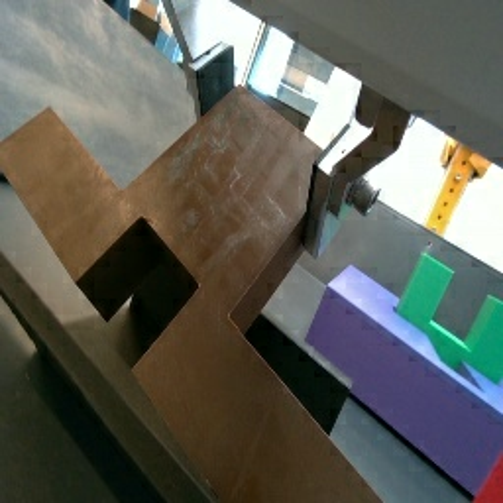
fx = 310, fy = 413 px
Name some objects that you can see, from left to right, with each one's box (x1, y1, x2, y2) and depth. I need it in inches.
- purple block: [307, 267, 503, 495], 8.7 in
- green U-shaped block: [397, 253, 503, 383], 12.4 in
- yellow perforated metal beam: [426, 140, 489, 236], 21.1 in

